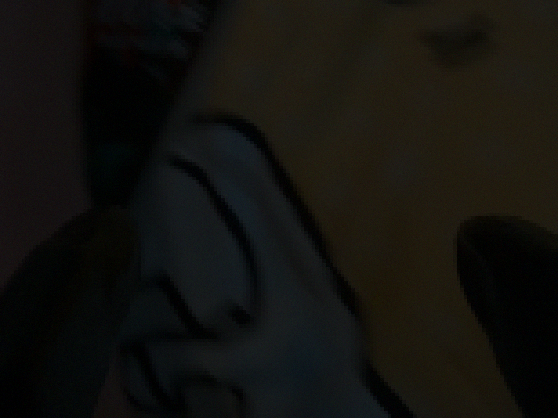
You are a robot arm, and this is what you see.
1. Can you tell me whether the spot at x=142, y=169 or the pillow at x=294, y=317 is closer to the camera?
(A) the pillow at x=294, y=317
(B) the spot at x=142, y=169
A
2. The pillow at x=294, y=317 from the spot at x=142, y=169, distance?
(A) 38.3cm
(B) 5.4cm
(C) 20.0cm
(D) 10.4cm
D
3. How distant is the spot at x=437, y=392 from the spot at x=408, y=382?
0.9cm
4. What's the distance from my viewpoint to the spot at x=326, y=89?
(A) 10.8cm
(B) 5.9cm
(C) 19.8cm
C
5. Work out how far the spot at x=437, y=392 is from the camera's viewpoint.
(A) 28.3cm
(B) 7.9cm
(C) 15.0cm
C
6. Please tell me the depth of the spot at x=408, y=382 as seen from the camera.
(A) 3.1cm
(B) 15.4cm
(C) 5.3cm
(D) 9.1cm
B
